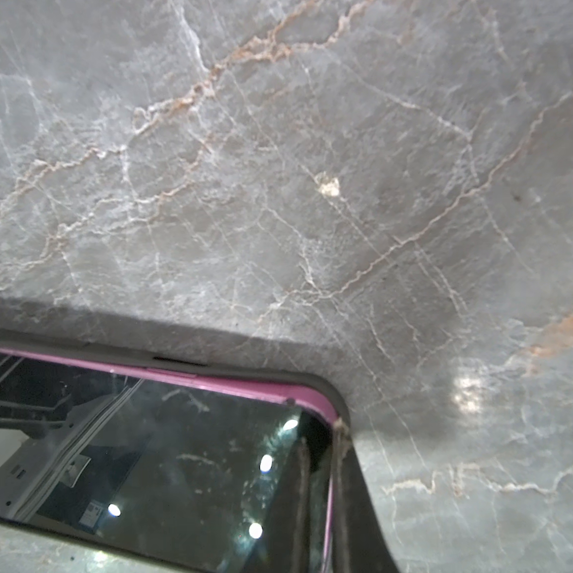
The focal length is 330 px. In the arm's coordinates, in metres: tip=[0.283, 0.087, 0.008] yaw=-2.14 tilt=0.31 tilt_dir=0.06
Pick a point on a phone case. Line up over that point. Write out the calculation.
Phone case: at (62, 352)
Spot straight below the gripper: (321, 423)
Offset right in the image ≈ -0.088 m
Offset up in the image ≈ 0.019 m
Image right, in the arm's axes = (cos(yaw), sin(yaw)) = (cos(-2.14), sin(-2.14)) = (-0.539, -0.842)
Image up, in the arm's axes = (-sin(yaw), cos(yaw)) = (0.842, -0.539)
Move = offset right * image right + offset up * image up = -0.088 * (-0.539, -0.842) + 0.019 * (0.842, -0.539) = (0.063, 0.064) m
Target = tip + move = (0.283, 0.087) + (0.063, 0.064) = (0.346, 0.151) m
Distance to move = sqrt(0.063^2 + 0.064^2) = 0.090 m
Lined up before the move (within 0.02 m)? 0.090 >= 0.02, so no
